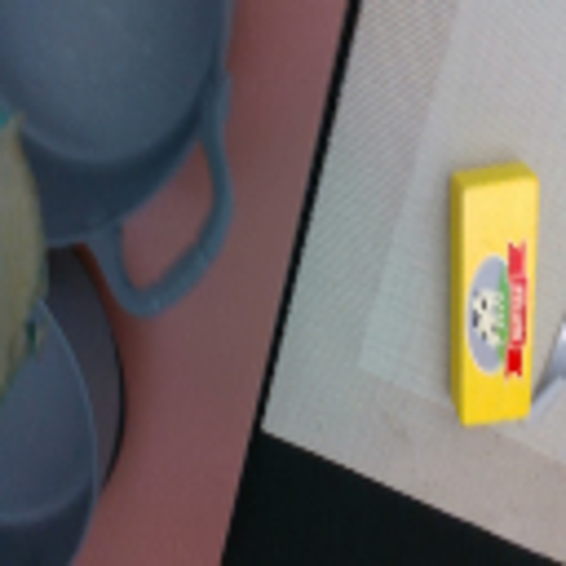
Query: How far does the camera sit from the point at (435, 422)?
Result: approx. 314 millimetres
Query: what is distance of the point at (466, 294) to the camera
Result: approx. 282 millimetres
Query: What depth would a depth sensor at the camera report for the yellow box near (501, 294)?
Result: approx. 284 millimetres
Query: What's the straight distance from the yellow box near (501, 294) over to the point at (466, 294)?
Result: approx. 19 millimetres
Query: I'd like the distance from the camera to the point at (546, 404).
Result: approx. 309 millimetres
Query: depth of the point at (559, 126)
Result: approx. 285 millimetres
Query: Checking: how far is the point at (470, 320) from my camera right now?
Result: approx. 286 millimetres
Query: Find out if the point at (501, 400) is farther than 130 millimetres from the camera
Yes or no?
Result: yes
